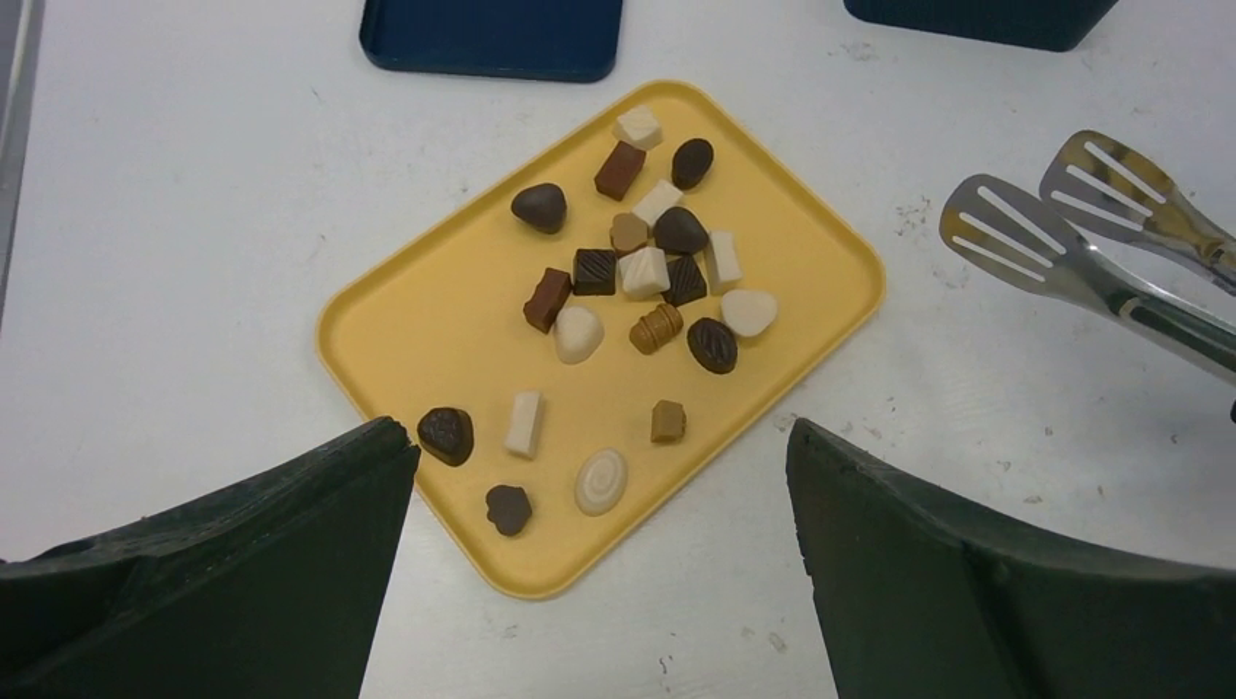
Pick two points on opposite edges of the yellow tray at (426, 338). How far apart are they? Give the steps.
Physical span ≈ 22.1 cm
Edges: (487, 191), (713, 454)
Span in pixels = sqrt((713 - 487)^2 + (454 - 191)^2) = 347 px
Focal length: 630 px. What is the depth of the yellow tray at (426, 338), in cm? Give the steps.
Distance = focal length * physical span / span in pixels = 630 * 22.1 / 347 = 40.1 cm
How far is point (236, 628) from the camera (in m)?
0.082
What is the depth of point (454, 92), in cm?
44.5
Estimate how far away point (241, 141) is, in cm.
42.8
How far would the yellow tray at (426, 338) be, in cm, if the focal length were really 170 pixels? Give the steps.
Distance = focal length * physical span / span in pixels = 170 * 22.1 / 347 = 10.8 cm
